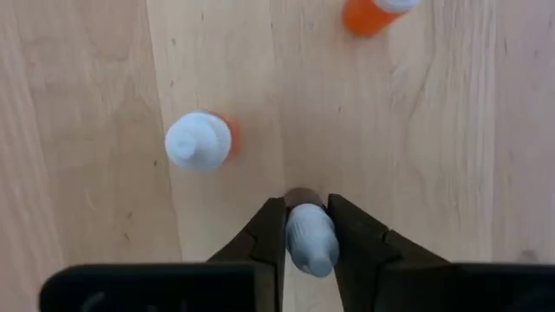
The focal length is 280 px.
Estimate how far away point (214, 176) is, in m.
0.11
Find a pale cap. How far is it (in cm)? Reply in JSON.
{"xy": [310, 247], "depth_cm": 7.8}
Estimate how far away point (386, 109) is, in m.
0.11
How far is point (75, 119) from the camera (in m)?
0.10
